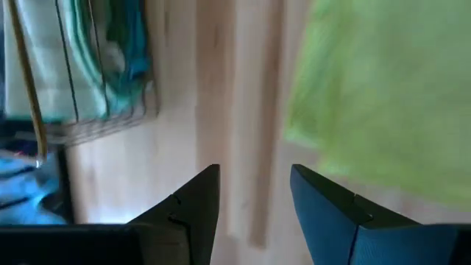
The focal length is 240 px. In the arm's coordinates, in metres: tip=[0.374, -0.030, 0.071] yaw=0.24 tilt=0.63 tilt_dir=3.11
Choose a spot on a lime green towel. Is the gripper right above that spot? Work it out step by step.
Lime green towel: at (380, 103)
Where the gripper would land: (316, 142)
Offset right in the image: about 0.038 m
Offset up in the image: about 0.030 m
Image right, in the arm's axes = (cos(yaw), sin(yaw)) = (cos(0.24), sin(0.24)) = (0.971, 0.238)
Image up, in the arm's axes = (-sin(yaw), cos(yaw)) = (-0.238, 0.971)
Move = offset right * image right + offset up * image up = 0.038 * (0.971, 0.238) + 0.030 * (-0.238, 0.971) = (0.030, 0.038) m
Goal = tip + move = (0.374, -0.030) + (0.030, 0.038) = (0.404, 0.008) m
Distance to move = sqrt(0.030^2 + 0.038^2) = 0.048 m
Lined up (within 0.02 m)? 0.048 >= 0.02, so no
